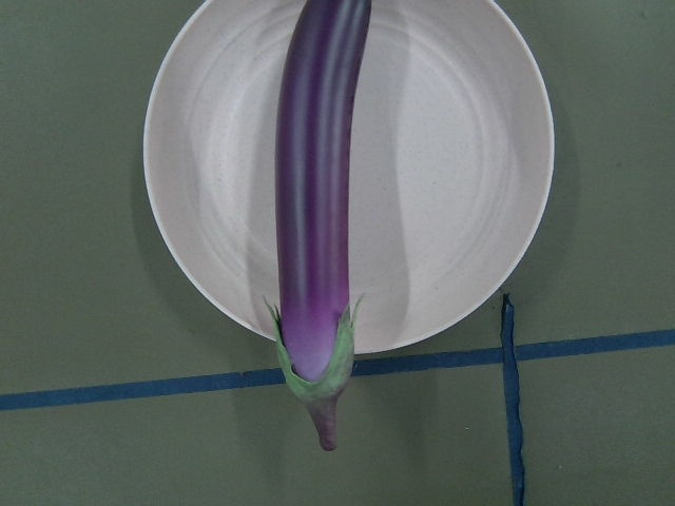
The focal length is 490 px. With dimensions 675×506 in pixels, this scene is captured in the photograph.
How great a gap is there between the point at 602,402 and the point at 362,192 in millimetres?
200

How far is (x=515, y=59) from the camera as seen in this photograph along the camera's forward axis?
27.7 cm

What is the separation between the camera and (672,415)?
307 millimetres

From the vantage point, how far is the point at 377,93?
297 mm

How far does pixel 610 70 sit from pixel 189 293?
294 millimetres

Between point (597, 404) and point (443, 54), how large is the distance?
236 mm

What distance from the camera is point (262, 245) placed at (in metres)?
0.297

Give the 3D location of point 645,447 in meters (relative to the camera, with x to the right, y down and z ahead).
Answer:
(0.194, 0.121, 0.308)

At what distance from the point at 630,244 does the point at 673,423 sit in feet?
0.384

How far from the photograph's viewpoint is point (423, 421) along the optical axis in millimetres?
307

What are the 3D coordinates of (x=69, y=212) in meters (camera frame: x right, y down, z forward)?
(-0.166, -0.027, 0.303)

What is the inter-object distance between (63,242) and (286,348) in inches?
6.40

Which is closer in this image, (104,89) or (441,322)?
(441,322)

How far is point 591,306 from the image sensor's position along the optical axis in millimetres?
305

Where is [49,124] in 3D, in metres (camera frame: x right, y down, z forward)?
(-0.178, -0.081, 0.302)

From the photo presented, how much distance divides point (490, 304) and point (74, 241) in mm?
261

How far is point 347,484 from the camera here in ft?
1.014

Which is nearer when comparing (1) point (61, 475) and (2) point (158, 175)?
(2) point (158, 175)

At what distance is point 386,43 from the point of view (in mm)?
295

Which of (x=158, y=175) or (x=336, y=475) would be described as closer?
(x=158, y=175)

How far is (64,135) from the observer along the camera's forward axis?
11.89 inches
